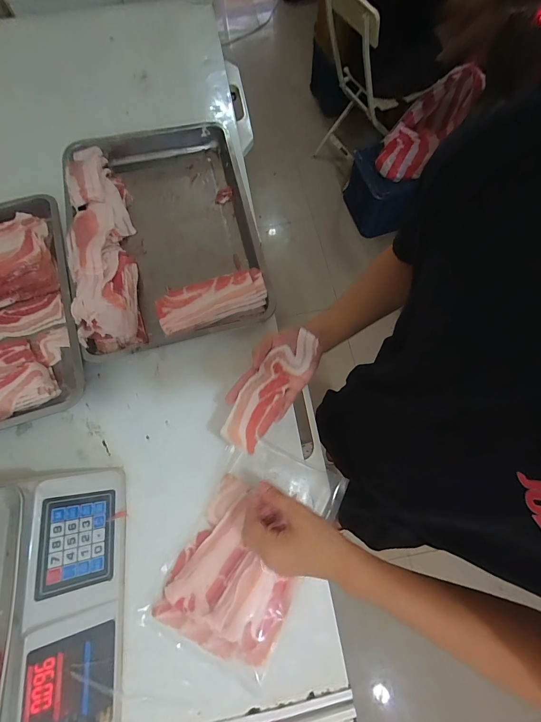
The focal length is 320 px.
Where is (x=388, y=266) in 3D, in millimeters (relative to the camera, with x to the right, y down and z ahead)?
(180, -144, 496)

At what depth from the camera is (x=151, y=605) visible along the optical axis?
1.509ft

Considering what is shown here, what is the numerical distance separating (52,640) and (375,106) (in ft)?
6.306

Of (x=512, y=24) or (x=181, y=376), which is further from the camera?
(x=512, y=24)

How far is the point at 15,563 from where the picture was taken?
15.86 inches

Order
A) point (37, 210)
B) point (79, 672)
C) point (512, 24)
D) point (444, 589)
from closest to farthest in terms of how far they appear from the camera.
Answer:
point (444, 589)
point (79, 672)
point (37, 210)
point (512, 24)

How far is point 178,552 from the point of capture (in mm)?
482

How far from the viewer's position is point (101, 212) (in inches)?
23.79

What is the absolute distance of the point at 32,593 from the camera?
0.403 m

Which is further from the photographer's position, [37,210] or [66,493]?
[37,210]

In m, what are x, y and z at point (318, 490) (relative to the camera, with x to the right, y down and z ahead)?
(0.076, 0.205, 0.516)

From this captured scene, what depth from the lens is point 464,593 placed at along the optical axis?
364mm

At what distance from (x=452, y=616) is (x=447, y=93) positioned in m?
1.716

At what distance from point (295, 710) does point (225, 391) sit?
445 millimetres

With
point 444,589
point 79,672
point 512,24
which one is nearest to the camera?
point 444,589

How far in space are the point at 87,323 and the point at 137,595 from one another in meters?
0.420

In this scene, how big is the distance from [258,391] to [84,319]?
31.5 centimetres

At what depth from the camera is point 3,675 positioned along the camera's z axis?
0.359m

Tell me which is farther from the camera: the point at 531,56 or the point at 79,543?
the point at 531,56

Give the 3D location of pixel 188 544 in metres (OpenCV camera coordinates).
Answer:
(-0.124, 0.276, 0.486)

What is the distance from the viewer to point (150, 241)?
0.640 meters

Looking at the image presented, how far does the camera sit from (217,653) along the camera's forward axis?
0.439 m

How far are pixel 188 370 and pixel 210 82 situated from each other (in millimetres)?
778
